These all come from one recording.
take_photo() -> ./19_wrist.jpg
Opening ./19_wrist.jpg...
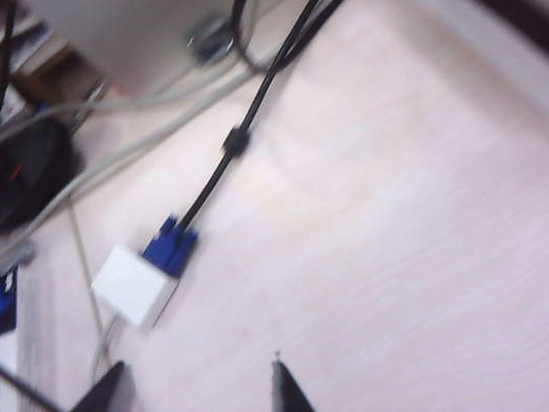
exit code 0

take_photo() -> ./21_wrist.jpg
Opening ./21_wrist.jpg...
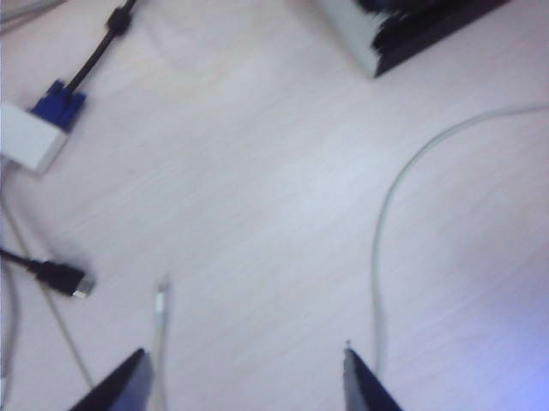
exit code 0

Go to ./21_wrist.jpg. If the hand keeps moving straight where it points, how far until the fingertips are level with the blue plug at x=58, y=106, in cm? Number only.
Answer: 25.9
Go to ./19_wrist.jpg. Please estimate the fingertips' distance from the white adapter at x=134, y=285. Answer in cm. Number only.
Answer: 24.3
